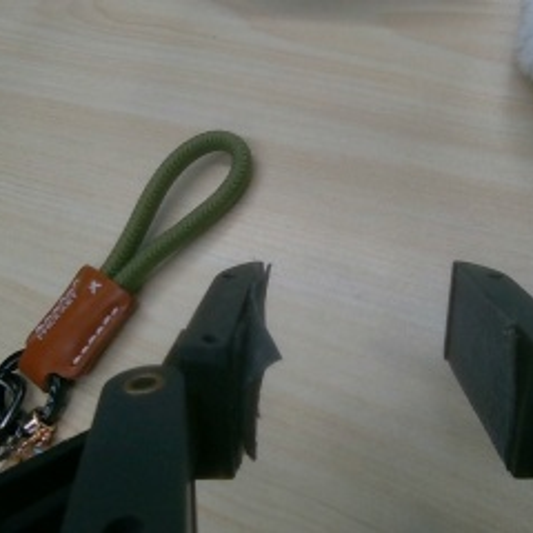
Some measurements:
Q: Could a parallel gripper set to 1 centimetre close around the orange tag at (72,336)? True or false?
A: False.
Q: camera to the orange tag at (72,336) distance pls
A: 14.9 centimetres.
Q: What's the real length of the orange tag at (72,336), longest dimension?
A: 3.8 centimetres.
